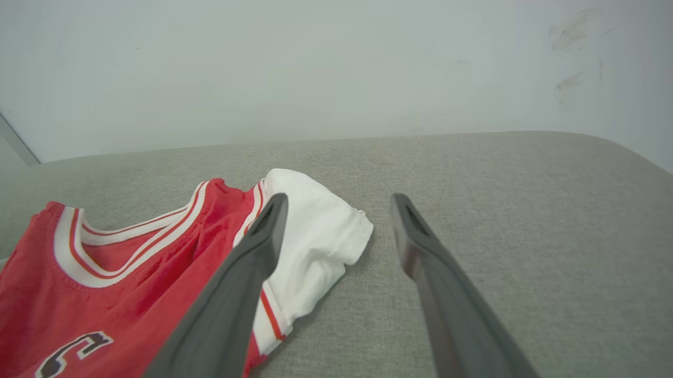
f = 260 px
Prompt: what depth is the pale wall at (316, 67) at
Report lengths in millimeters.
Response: 498 mm

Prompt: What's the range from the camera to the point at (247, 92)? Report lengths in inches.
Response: 21.2 in

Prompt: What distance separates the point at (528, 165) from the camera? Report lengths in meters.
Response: 0.277 m

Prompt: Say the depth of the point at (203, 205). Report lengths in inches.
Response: 9.6 in

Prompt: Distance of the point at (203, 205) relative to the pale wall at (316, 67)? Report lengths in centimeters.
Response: 36.8 cm

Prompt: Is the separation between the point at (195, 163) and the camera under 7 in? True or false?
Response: false

